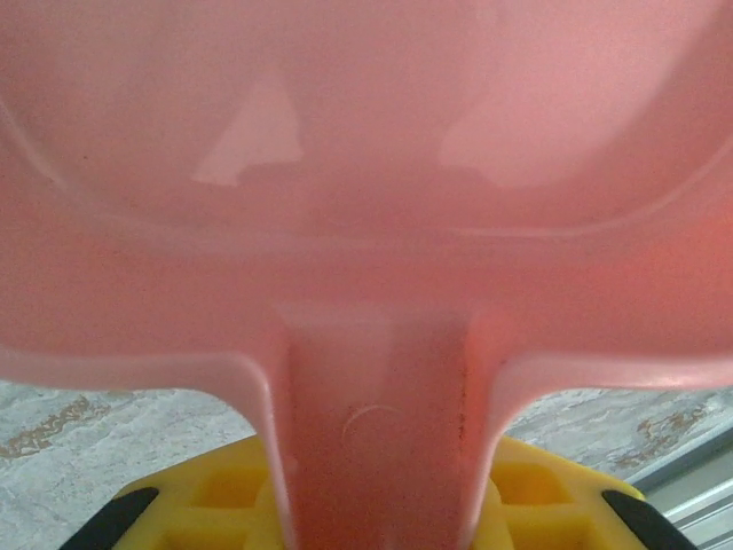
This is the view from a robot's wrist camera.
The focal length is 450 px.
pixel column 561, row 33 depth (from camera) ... 7 cm
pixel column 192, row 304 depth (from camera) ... 6 cm
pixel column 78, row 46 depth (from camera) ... 7 cm
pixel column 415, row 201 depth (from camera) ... 7 cm
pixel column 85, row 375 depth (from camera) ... 5 cm
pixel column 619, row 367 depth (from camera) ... 5 cm
